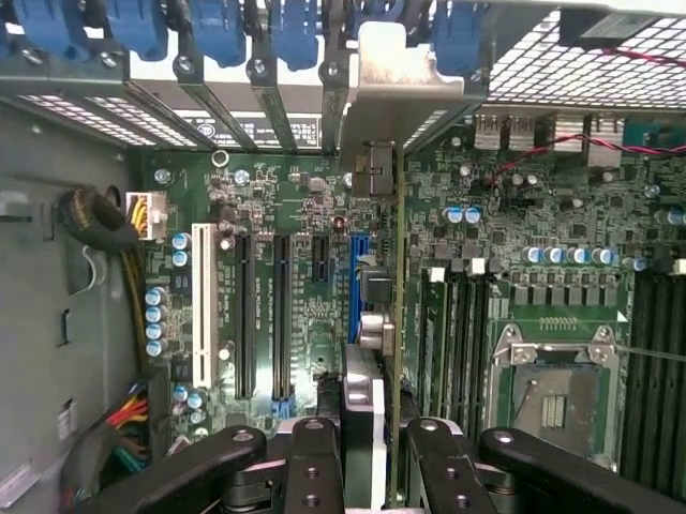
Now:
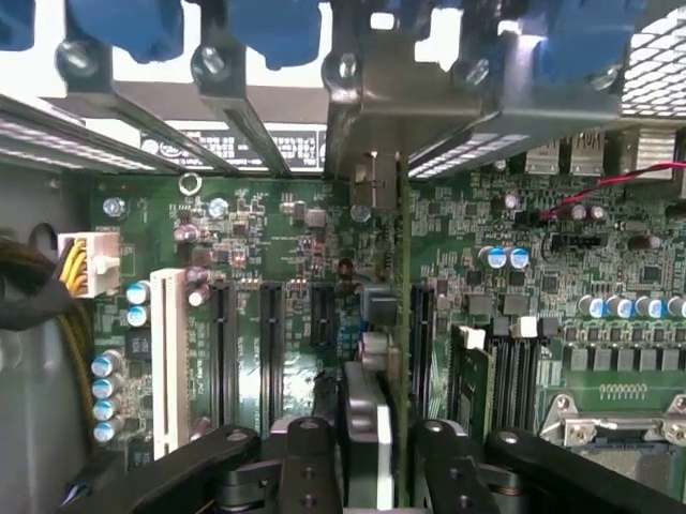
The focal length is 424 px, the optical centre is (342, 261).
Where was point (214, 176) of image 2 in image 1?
[238, 153]
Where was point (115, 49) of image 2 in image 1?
[206, 59]
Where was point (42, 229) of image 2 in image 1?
[111, 191]
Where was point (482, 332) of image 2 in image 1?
[442, 269]
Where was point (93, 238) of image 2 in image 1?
[151, 196]
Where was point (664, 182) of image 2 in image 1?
[577, 155]
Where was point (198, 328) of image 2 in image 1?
[225, 270]
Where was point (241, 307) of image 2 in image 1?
[259, 254]
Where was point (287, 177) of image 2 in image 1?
[294, 153]
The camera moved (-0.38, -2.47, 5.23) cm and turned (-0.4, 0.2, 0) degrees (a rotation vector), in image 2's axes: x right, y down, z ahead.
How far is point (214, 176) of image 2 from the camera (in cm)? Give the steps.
In image 1: (238, 153)
Lens distortion: small
Corrected for the turn = (238, 153) rotated by (0.4, -0.2, 0) degrees = (236, 150)
Disparity in y = 150 − 176 = -26 px
Pixels from centre = 150 − 261 = -111 px
Depth = (focal length × move down − pixels from centre × move ahead) / disparity = (424 × (-2.47) − (-111) × 5.23) / (-26) = (-1047.28 − (-580.53)) / (-26) = -466.75 / (-26) = 18.0 cm
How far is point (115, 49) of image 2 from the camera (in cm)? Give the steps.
In image 1: (206, 59)
Lens distortion: small
Corrected for the turn = (206, 59) rotated by (0.4, -0.2, 0) degrees = (204, 55)
Disparity in x = 204 − 115 = 89 px
Pixels from centre = 204 − 342 = -138 px
Depth = (focal length × move right − pixels from centre × move ahead) / disparity = (424 × (-0.38) − (-138) × 5.23) / 89 = (-161.12 − (-721.74)) / 89 = 560.62 / 89 = 6.3 cm
